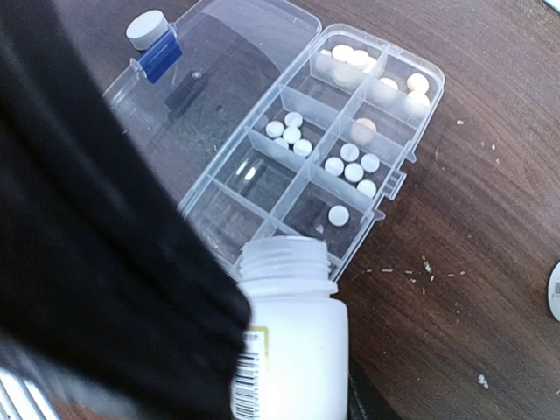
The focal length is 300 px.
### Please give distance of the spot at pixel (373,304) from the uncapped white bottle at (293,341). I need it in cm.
6.2 centimetres

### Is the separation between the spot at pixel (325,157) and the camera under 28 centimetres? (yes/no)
Yes

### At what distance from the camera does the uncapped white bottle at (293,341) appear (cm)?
6.1 centimetres

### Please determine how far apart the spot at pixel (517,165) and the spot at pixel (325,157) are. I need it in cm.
10.2 centimetres

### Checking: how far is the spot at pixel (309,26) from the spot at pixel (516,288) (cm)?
17.8 centimetres

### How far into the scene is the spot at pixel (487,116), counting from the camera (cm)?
12.7 centimetres

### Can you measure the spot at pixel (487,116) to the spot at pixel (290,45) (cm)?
11.5 centimetres

